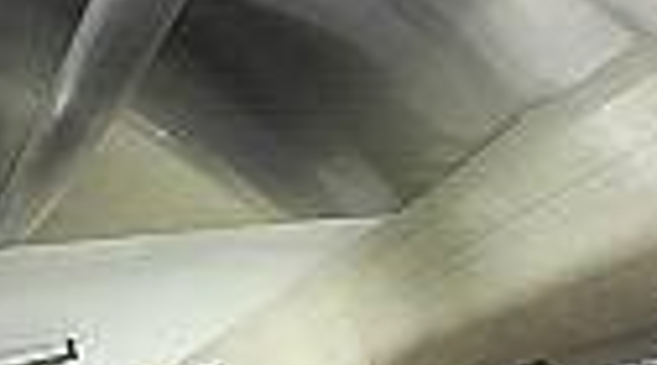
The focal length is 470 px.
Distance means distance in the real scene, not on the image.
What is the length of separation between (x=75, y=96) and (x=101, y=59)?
0.097 feet

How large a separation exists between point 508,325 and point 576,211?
22.3cm

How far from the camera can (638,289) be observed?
0.71 meters

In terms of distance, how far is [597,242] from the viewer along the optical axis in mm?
748

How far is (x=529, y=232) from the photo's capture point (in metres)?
0.81

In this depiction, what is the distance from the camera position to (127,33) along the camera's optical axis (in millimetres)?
217

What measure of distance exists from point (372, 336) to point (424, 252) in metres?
0.22

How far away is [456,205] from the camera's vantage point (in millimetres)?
884

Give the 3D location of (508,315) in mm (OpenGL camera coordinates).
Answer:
(305, -227, -822)

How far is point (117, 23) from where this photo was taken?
211 mm

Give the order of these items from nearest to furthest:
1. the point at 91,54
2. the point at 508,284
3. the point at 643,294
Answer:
1. the point at 91,54
2. the point at 643,294
3. the point at 508,284

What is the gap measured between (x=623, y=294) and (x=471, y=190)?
27.3 cm

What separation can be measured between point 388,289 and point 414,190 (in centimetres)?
28.4

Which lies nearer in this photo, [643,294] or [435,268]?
[643,294]

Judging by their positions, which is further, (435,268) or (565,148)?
(435,268)

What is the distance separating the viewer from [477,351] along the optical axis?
85.3 centimetres

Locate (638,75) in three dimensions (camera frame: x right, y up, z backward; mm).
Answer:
(453, 157, -724)

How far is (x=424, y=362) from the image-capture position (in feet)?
3.00

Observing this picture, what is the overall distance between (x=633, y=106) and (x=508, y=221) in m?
0.25

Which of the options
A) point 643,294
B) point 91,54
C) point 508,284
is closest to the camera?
point 91,54

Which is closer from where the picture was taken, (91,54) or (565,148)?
(91,54)

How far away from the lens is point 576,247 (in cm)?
76.4

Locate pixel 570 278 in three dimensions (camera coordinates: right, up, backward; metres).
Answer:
(0.379, -0.152, -0.766)
